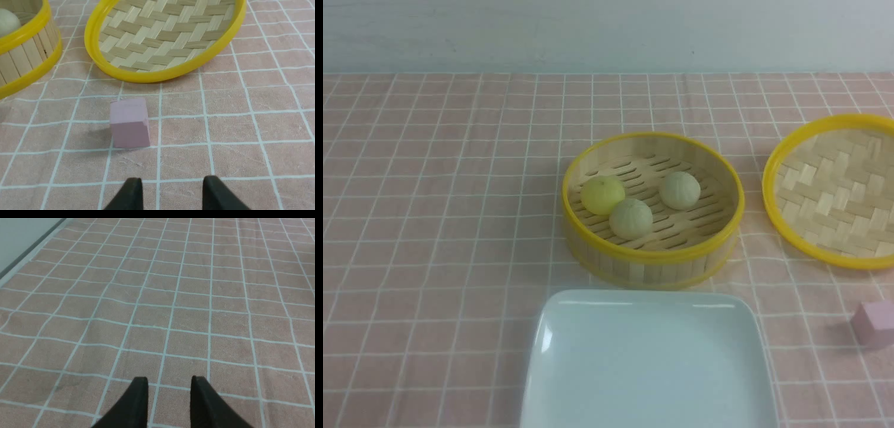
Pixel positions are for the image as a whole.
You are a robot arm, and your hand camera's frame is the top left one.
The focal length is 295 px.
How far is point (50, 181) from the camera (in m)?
0.270
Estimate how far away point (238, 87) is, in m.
0.345
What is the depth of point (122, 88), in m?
0.365
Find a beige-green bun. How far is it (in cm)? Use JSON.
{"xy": [0, 18], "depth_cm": 39.2}
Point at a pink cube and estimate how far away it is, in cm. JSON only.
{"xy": [129, 123], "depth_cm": 26.6}
